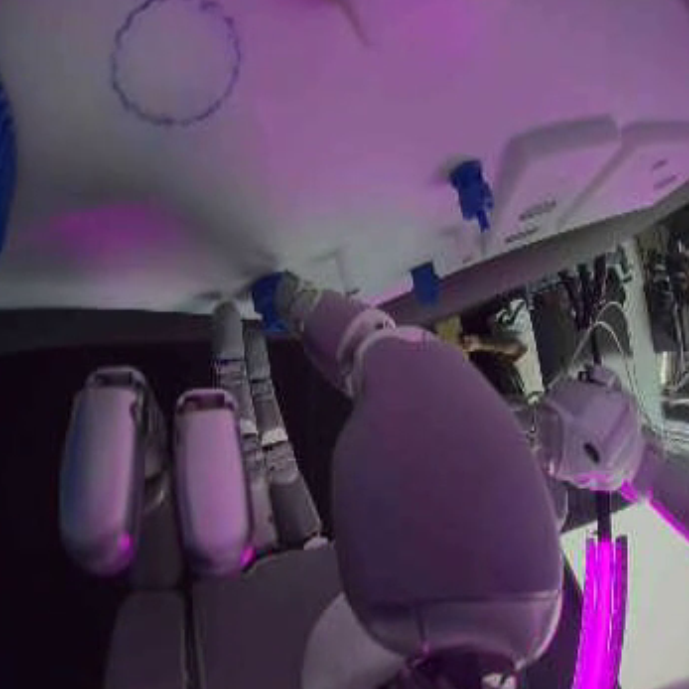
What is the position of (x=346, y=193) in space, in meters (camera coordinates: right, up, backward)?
(0.001, 0.044, -0.094)

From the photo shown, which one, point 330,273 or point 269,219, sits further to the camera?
point 330,273

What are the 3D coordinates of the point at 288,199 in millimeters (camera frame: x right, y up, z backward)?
(-18, 39, -85)

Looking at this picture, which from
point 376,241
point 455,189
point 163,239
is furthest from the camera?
point 376,241

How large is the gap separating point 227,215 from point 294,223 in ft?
0.090

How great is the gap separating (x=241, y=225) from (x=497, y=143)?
98 mm

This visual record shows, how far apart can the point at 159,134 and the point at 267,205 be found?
4.2cm

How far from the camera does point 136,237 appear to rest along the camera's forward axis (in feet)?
0.215

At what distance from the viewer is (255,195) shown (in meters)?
0.077

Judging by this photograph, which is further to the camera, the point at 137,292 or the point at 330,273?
the point at 330,273

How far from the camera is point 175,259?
0.086 metres

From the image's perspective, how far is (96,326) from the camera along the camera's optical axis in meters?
0.105

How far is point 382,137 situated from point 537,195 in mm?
100

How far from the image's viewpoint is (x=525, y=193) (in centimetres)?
11.1

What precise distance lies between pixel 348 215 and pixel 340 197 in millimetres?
14

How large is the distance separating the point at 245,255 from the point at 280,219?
23 millimetres

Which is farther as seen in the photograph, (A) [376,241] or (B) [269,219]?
(A) [376,241]

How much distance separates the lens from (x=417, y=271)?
0.202m

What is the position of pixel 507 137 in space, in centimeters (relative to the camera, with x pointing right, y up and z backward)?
(6.1, 6.4, -8.2)

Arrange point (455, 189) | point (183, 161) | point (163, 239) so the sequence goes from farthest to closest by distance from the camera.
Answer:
point (455, 189) → point (163, 239) → point (183, 161)

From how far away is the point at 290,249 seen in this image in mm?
116

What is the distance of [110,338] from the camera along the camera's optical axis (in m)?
0.122

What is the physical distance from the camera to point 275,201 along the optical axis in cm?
8.3
